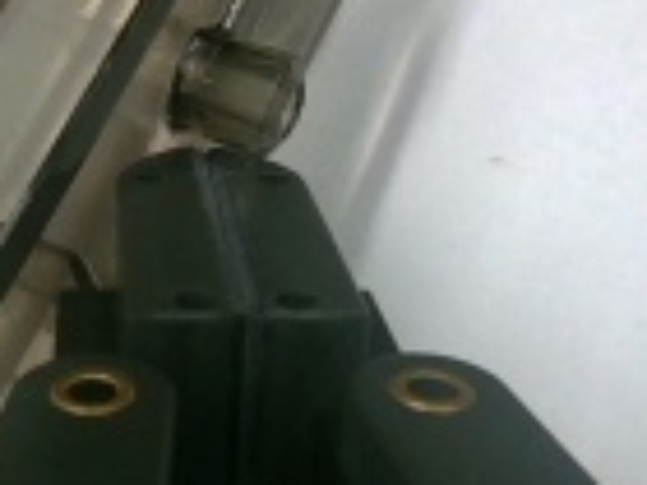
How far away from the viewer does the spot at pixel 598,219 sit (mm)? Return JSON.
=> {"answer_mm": 115}
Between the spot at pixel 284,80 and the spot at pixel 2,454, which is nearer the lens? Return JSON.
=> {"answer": "spot at pixel 2,454"}
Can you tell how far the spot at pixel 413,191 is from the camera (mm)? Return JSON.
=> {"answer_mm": 117}
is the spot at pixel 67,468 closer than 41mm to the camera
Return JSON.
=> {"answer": false}
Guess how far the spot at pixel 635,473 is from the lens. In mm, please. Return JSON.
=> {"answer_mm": 104}
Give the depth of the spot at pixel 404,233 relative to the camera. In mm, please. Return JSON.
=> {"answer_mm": 114}
